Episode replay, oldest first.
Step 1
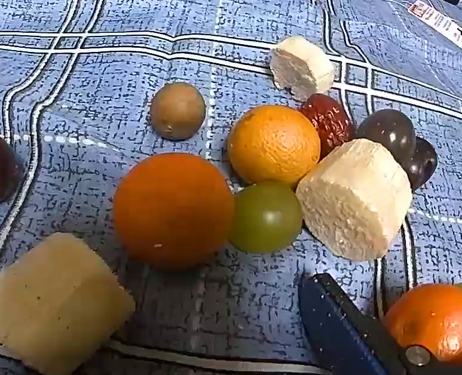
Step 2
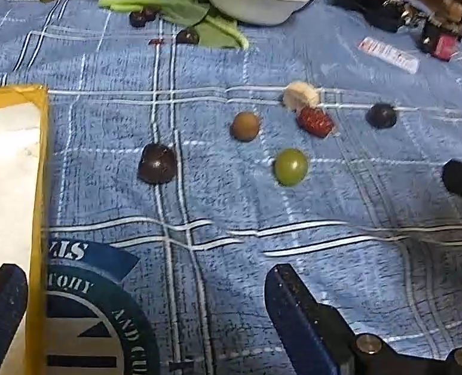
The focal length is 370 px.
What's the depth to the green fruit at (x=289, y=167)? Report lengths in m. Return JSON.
{"estimate_m": 0.249}
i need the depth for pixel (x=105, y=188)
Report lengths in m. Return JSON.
{"estimate_m": 0.224}
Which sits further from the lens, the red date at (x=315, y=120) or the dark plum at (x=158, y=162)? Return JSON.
{"estimate": "red date"}
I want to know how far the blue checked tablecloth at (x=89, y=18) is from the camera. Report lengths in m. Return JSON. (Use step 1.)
{"estimate_m": 0.182}
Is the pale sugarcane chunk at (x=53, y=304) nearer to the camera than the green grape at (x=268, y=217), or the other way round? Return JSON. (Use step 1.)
{"estimate": "pale sugarcane chunk"}
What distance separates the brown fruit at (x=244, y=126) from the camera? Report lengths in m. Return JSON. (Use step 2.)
{"estimate_m": 0.270}
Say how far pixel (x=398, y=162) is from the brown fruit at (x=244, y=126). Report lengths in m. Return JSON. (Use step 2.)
{"estimate_m": 0.137}
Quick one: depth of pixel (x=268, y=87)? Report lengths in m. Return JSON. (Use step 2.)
{"estimate_m": 0.330}
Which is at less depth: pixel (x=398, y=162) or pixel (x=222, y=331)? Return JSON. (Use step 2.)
{"estimate": "pixel (x=222, y=331)"}
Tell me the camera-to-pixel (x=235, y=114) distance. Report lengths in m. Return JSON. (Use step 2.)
{"estimate_m": 0.301}
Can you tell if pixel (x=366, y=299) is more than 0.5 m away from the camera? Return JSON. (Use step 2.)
{"estimate": false}
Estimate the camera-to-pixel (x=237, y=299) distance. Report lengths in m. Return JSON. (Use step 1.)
{"estimate_m": 0.111}
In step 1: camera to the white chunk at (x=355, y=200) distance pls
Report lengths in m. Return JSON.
{"estimate_m": 0.106}
